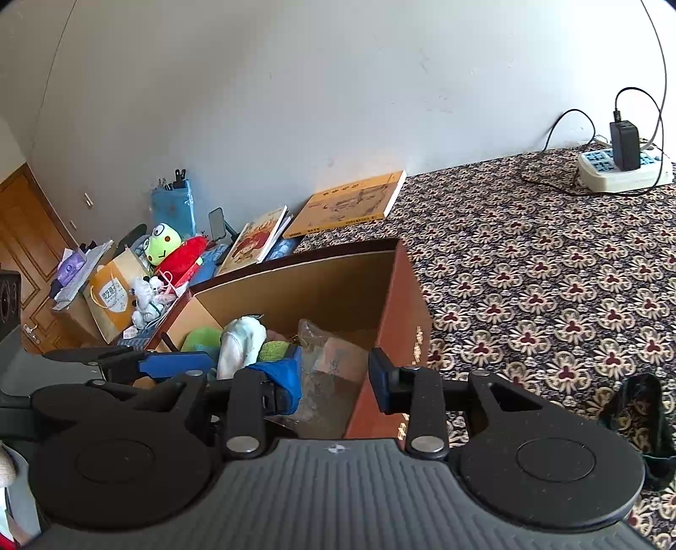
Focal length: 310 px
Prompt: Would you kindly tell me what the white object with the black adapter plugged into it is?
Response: It is a power strip.

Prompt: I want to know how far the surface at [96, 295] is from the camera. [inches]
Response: Approx. 30.0 inches

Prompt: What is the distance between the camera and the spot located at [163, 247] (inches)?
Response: Approx. 33.6 inches

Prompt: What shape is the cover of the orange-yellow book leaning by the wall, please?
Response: Rectangular

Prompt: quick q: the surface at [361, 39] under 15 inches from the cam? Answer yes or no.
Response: No

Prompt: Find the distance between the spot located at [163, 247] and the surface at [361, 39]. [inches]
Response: Approx. 30.7 inches

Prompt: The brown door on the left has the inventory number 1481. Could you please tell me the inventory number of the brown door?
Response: The brown door's inventory number is 1481.

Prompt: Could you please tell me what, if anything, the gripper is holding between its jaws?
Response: The gripper doesn't appear to be holding anything between its jaws.

